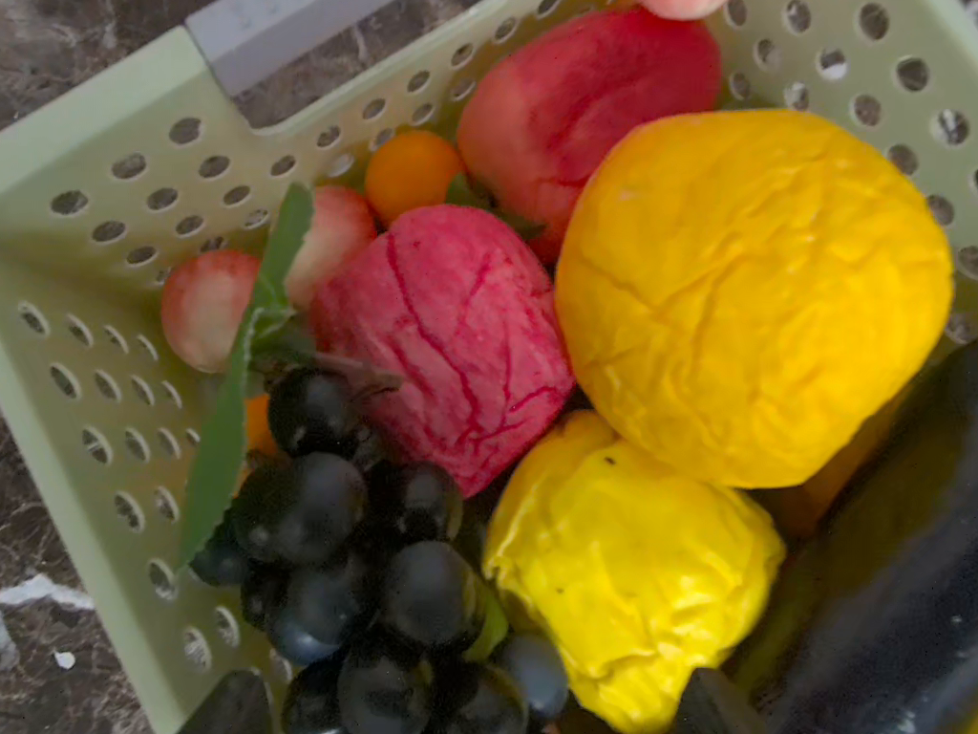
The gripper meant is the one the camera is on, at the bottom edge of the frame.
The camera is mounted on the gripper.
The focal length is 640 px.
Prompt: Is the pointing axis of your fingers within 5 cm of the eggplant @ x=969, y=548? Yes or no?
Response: no

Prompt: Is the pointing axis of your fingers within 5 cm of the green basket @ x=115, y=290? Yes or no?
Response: no

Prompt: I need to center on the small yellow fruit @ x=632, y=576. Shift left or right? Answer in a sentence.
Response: Measured against the claw, the small yellow fruit @ x=632, y=576 lies right.

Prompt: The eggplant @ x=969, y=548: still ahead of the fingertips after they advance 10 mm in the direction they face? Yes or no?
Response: yes

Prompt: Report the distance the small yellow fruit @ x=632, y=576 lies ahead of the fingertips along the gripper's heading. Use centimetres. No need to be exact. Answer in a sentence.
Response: Along where the gripper points, the separation between its tips and the small yellow fruit @ x=632, y=576 is 4 cm.

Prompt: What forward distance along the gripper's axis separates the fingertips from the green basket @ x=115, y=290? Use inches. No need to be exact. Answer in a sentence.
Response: Depth-wise, along the approach, the green basket @ x=115, y=290 lies in front of the fingers by 4 in.

